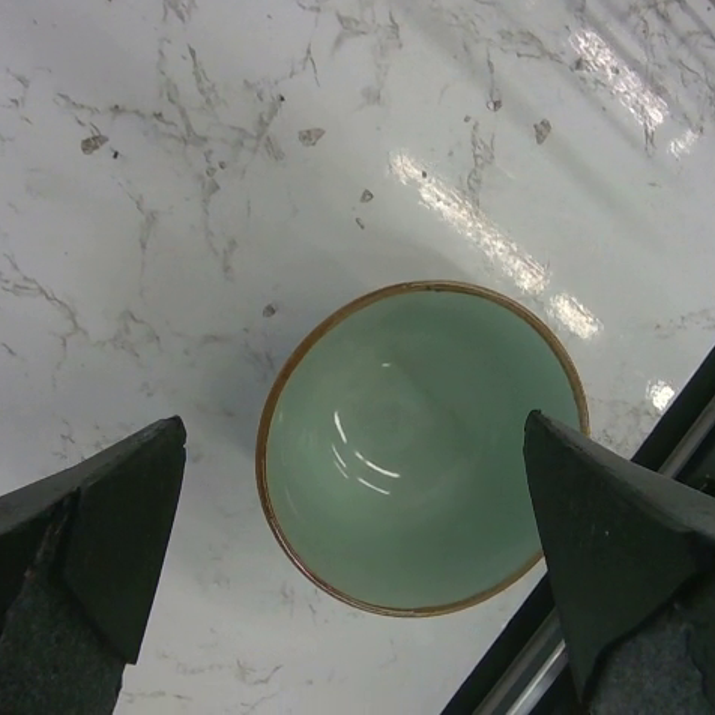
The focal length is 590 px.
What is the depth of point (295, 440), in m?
0.221
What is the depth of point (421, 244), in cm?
25.8
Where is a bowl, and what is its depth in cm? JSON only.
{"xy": [392, 488], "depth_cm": 24.5}
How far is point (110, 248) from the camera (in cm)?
23.4
